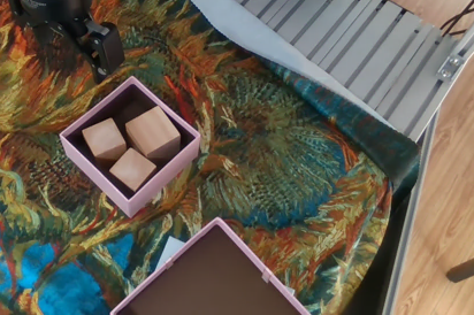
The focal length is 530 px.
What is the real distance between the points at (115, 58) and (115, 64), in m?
0.008
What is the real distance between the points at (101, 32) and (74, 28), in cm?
3.5
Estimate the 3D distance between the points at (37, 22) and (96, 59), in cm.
7.7
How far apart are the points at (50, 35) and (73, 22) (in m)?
0.117
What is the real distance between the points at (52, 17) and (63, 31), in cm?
3.5
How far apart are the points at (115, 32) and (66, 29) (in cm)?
5.4
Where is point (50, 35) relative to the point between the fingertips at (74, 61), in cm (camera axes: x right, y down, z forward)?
-3.1, -3.3, 0.7
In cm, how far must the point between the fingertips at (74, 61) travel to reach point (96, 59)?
7.3
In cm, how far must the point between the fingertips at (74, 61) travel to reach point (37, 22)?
7.6
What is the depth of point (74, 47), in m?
0.572
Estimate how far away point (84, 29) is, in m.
0.547
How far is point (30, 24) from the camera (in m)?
0.615
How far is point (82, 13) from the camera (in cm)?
53.6
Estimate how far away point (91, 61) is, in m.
0.582
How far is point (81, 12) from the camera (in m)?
0.533
